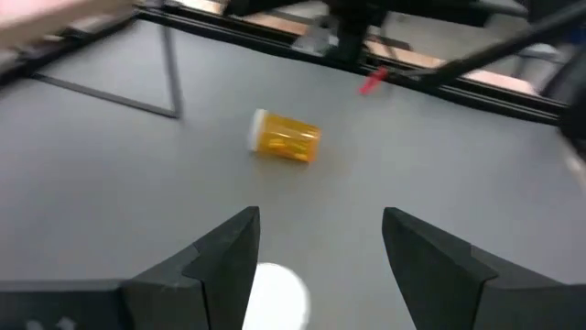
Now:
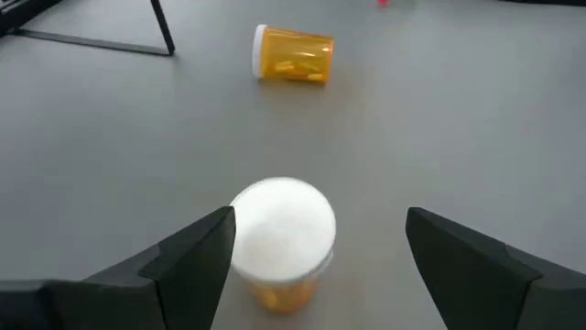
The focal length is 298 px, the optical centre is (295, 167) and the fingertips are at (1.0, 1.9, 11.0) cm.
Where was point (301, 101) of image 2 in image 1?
[287, 176]
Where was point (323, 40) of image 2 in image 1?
[312, 129]
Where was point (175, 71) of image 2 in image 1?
[178, 133]
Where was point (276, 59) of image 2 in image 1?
[269, 137]
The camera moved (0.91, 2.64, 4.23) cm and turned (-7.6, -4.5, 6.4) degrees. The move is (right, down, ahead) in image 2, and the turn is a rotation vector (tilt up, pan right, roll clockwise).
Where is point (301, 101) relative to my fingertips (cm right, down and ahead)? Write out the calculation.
In image 1: (287, 176)
Lens distortion: small
With the camera's turn undone = (287, 176) rotated by (7.6, 4.5, -6.4) degrees = (309, 136)
Disparity in y = 136 - 101 = 35 px
Pixels from centre = 136 - 167 = -31 px
Depth = (focal length * move down - pixels from centre * move ahead) / disparity = (298 * 2.64 - (-31) * 4.23) / 35 = (786.72 - (-131.13)) / 35 = 917.85 / 35 = 26.2 cm
Right of the camera = (x - centre x) * depth / focal length = (301 - 295) * 26.2 / 298 = 0.5 cm
Down from the camera = (y - centre y) * depth / focal length = (101 - 167) * 26.2 / 298 = -5.8 cm
Offset = (right, down, depth) - fingertips = (0.5, -5.8, 26.2) - (1.0, 1.9, 11.0) = (-0.5, -7.7, 15.2) cm
Between the fingers? no
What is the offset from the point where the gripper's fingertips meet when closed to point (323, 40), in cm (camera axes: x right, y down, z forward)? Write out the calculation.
In image 1: (312, 129)
Lens distortion: small
With the camera's turn undone = (312, 129) rotated by (7.6, 4.5, -6.4) degrees = (330, 84)
Disparity in y = 84 - 40 = 44 px
Pixels from centre = 84 - 167 = -83 px
Depth = (focal length * move down - pixels from centre * move ahead) / disparity = (298 * 2.64 - (-83) * 4.23) / 44 = (786.72 - (-351.09)) / 44 = 1137.81 / 44 = 25.9 cm
Right of the camera = (x - centre x) * depth / focal length = (323 - 295) * 25.9 / 298 = 2.4 cm
Down from the camera = (y - centre y) * depth / focal length = (40 - 167) * 25.9 / 298 = -11.0 cm
Offset = (right, down, depth) - fingertips = (2.4, -11.0, 25.9) - (1.0, 1.9, 11.0) = (1.4, -12.9, 14.9) cm
Between the fingers? no
